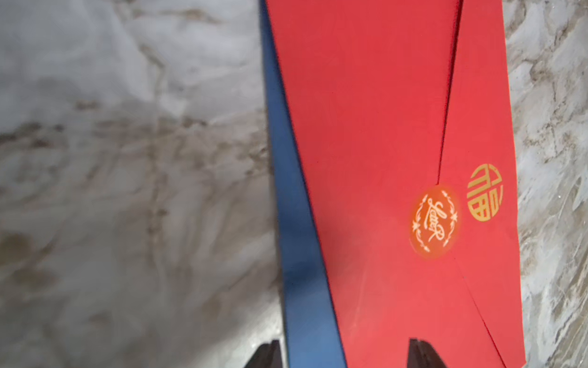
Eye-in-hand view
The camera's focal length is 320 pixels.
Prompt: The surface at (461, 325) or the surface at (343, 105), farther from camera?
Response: surface at (461, 325)

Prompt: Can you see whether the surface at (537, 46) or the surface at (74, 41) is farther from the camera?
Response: surface at (537, 46)

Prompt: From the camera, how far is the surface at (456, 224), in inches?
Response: 5.5

